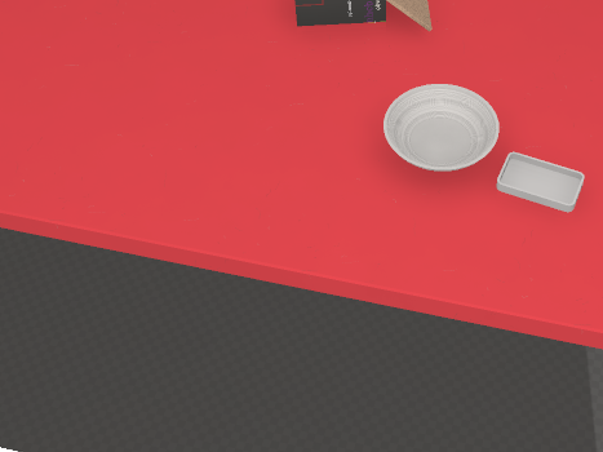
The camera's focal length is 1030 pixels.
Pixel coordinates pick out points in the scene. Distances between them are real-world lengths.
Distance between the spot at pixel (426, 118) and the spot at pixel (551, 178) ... 14 cm
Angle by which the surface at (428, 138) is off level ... 0 deg
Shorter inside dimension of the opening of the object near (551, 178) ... 4 cm
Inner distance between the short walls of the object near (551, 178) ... 7 cm
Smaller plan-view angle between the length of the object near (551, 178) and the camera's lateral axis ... 25 deg
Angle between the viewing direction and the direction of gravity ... 37 deg
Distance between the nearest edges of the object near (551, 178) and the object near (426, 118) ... 2 cm
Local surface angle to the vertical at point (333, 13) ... 0 deg
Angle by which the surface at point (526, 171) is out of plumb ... 89 deg
